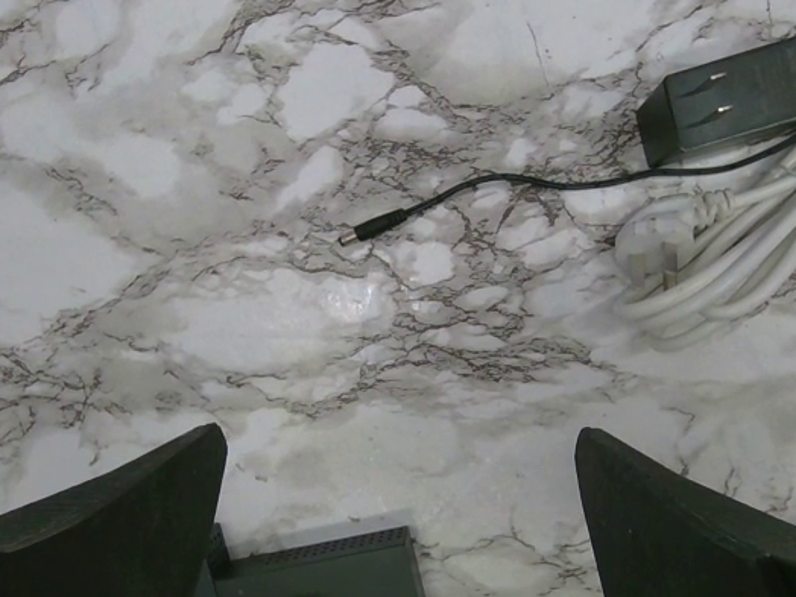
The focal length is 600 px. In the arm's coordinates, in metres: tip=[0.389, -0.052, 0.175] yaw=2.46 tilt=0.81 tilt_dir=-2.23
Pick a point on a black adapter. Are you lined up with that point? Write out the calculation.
Black adapter: at (766, 91)
Where the gripper would land if it went straight down: (421, 382)
Offset right in the image ~ 0.145 m
Offset up in the image ~ 0.125 m
Image right, in the arm's axes = (cos(yaw), sin(yaw)) = (cos(2.46), sin(2.46)) = (-0.777, 0.630)
Image up, in the arm's axes = (-sin(yaw), cos(yaw)) = (-0.630, -0.777)
Move = offset right * image right + offset up * image up = 0.145 * (-0.777, 0.630) + 0.125 * (-0.630, -0.777) = (-0.191, -0.006) m
New position = tip + move = (0.389, -0.052) + (-0.191, -0.006) = (0.198, -0.058) m
Length of the move = sqrt((-0.191)**2 + (-0.006)**2) = 0.191 m
Lined up (within 0.02 m)? 0.191 >= 0.02, so no
